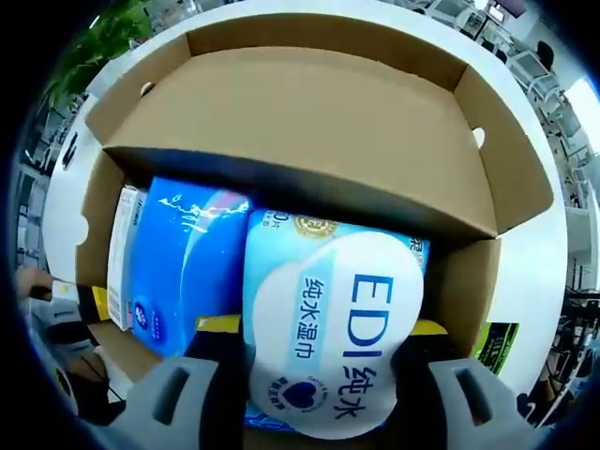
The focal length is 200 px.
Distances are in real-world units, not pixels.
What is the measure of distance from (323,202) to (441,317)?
0.318 feet

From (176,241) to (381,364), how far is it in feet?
0.426

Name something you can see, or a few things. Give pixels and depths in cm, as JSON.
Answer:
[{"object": "shoe box", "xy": [309, 122], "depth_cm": 8.5}]

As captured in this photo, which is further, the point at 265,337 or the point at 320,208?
the point at 320,208

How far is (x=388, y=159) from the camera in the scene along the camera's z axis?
7.9 centimetres

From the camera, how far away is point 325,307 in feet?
0.245

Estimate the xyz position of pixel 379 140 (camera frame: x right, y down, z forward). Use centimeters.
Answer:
(3.2, -4.2, 8.3)

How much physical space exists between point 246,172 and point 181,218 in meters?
0.055

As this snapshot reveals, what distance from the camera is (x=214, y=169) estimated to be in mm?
90

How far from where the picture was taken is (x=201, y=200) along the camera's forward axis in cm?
10.4

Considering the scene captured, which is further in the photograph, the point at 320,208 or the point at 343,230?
the point at 320,208

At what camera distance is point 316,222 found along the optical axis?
0.081m

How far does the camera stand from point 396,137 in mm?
85

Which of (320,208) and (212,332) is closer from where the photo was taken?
(212,332)

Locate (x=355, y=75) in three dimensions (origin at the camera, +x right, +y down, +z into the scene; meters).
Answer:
(0.031, -0.108, 0.107)

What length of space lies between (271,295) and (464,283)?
99mm

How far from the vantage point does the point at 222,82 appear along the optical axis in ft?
0.328

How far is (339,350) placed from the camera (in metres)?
0.073
